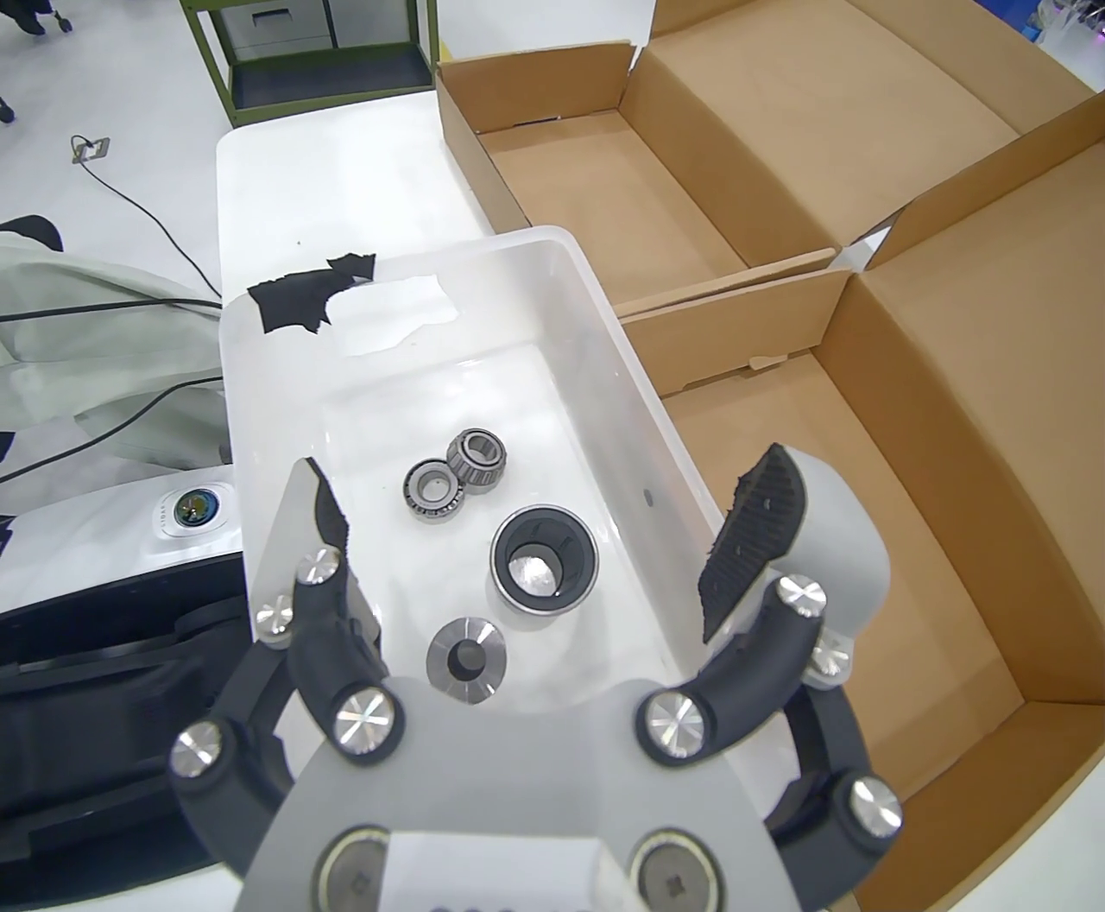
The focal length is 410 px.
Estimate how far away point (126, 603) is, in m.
0.46
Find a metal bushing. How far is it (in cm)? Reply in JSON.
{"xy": [542, 552], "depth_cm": 22.8}
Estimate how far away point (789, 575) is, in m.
0.08
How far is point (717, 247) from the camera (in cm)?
36.9
